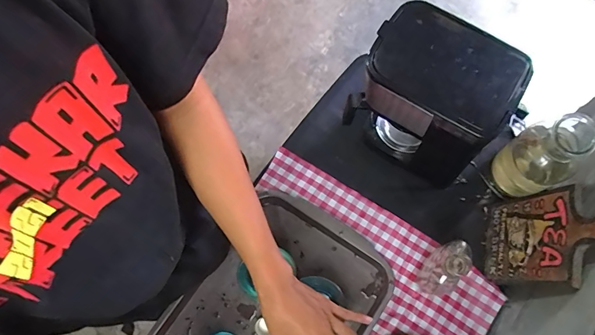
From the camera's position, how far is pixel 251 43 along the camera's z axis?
1666mm

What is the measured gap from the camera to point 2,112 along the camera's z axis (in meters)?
0.229

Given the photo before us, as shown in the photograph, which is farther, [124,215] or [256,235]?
[256,235]

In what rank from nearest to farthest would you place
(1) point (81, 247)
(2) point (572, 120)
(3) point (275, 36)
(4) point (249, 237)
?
(1) point (81, 247), (4) point (249, 237), (2) point (572, 120), (3) point (275, 36)

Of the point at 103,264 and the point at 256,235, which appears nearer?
the point at 103,264

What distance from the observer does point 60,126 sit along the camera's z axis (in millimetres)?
264

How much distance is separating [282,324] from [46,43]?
1.207ft

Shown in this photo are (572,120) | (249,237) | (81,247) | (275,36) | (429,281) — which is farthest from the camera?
(275,36)

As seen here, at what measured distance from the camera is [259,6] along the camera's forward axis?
1710 millimetres

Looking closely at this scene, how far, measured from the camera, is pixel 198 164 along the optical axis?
1.385 feet

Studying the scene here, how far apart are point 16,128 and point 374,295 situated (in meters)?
0.552

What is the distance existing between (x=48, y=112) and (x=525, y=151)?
65.1 cm

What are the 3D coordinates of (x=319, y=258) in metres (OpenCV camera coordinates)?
(0.042, 0.164, 0.677)

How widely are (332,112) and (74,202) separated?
1.623ft

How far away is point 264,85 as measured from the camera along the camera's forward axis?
1595 mm

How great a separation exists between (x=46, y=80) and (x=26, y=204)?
0.084 metres

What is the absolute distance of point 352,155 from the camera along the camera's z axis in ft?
2.350

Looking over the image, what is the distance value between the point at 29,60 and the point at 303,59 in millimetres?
1433

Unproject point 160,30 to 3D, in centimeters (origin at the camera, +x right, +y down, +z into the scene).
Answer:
(-10.4, -10.6, 33.1)

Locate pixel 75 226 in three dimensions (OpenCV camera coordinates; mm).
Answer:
(-169, 48, 326)

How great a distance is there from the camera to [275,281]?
0.464 metres

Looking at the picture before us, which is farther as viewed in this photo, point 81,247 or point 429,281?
point 429,281

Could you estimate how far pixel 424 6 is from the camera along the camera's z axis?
0.495 meters
